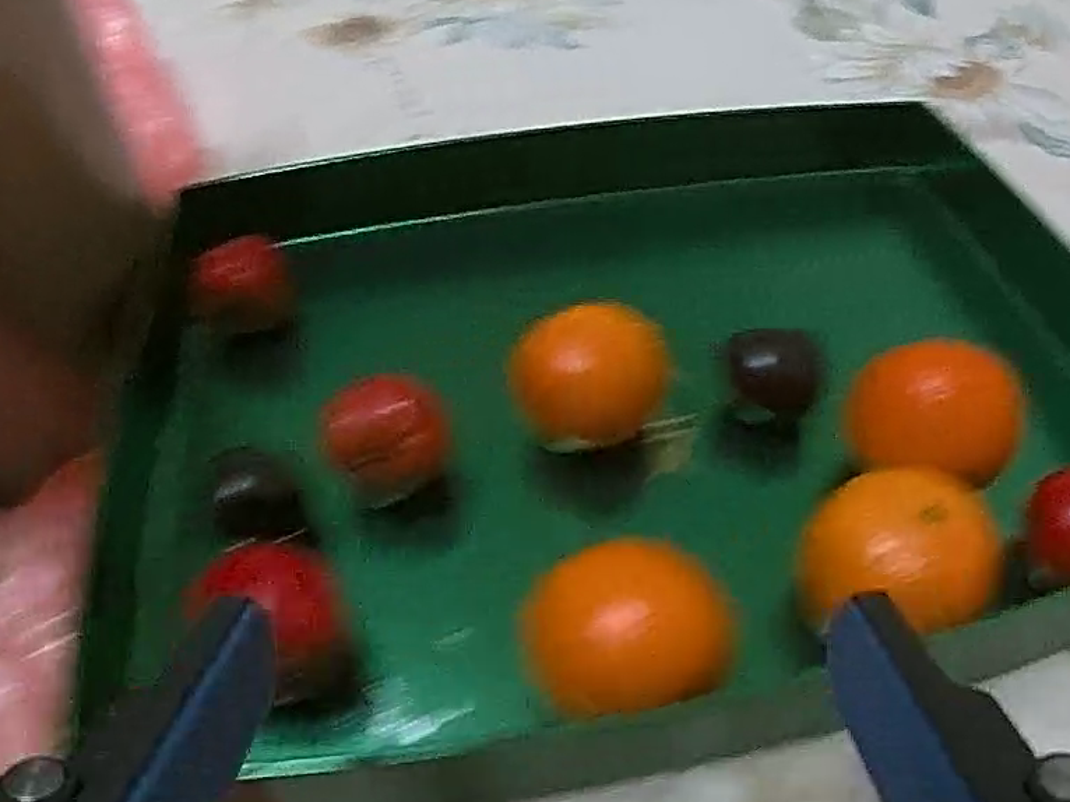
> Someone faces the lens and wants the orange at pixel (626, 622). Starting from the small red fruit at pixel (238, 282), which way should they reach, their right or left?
Left.
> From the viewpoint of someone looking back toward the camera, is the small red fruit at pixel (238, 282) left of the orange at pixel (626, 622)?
No.
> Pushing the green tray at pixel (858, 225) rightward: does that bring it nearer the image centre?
No.
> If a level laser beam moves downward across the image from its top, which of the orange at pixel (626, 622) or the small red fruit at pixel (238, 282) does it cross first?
The small red fruit.
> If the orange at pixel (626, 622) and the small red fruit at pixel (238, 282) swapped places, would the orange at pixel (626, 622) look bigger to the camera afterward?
No.
